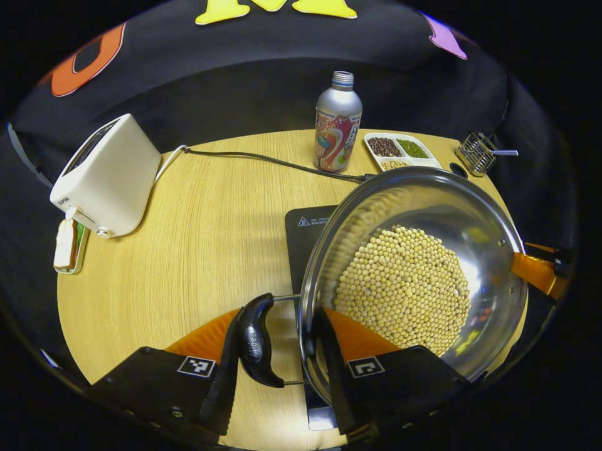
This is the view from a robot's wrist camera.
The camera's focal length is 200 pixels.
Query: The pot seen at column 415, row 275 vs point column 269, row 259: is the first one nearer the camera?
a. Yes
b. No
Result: a
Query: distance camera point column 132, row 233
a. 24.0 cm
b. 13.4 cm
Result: a
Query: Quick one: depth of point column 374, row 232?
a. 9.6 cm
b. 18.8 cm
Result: b
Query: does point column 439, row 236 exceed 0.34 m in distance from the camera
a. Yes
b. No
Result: b
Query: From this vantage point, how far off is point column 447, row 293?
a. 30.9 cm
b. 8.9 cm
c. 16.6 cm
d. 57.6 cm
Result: c
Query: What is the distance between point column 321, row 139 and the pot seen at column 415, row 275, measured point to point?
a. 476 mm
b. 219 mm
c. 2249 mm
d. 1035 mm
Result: b
